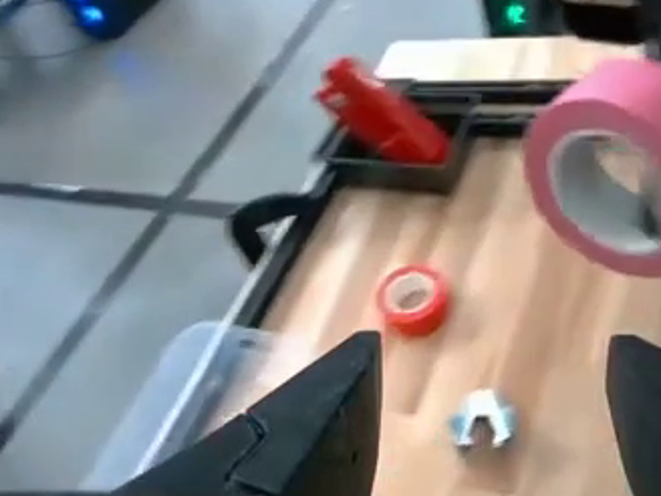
Could you estimate how far pixel <21, 43> is from the camera? Roughly is fine. Spell it out.
=> Three hundred eighty-nine centimetres
Distance between pixel <355, 71> and pixel <172, 91> please
Roughly is fine. Spell it out.
=> Two hundred forty-seven centimetres
Between pixel <383, 257> and the silvery staple remover at <480, 412>, which is further from where the shot was taken?
=> Pixel <383, 257>
